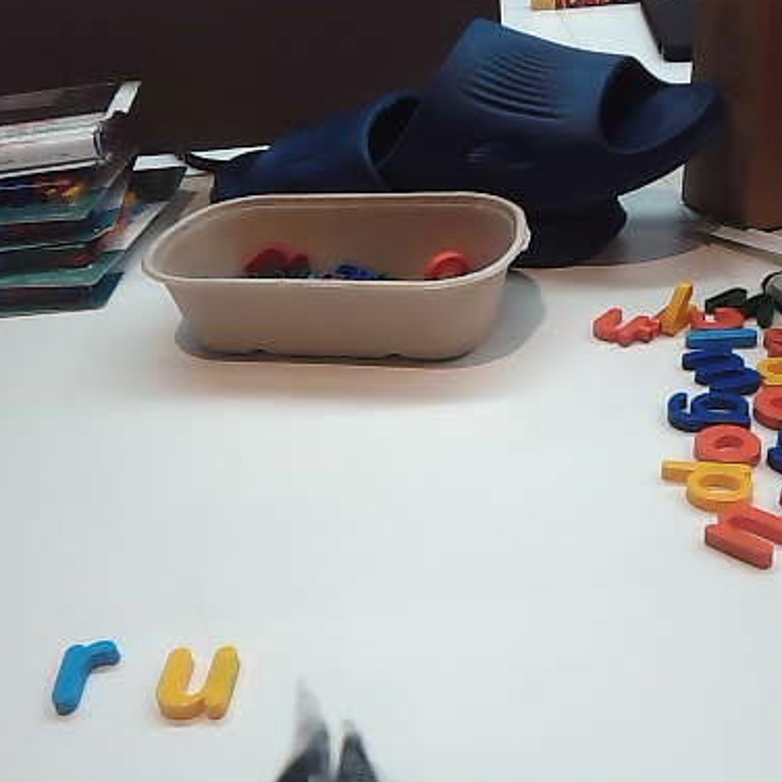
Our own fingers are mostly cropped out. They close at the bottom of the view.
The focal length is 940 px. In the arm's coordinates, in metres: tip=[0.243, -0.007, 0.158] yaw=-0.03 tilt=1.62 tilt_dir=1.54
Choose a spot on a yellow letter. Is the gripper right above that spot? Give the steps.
Yellow letter: pixel (200, 681)
Where the gripper would land: below the picture
Error right in the picture ≈ -0.079 m
Error up in the picture ≈ 0.150 m
Picture right, in the arm's axes = (cos(yaw), sin(yaw)) = (cos(-0.03), sin(-0.03)) = (1.000, -0.030)
Picture up, in the arm's axes = (-sin(yaw), cos(yaw)) = (0.030, 1.000)
Move = error right × picture right + error up × picture up = -0.079 × (1.000, -0.030) + 0.150 × (0.030, 1.000) = (-0.074, 0.152) m
Target = tip + move = (0.243, -0.007) + (-0.074, 0.152) = (0.169, 0.145) m
Length of the move = √((-0.074)² + 0.152²) = 0.169 m
Lined up (within 0.02 m)? 0.169 ≥ 0.02, so no
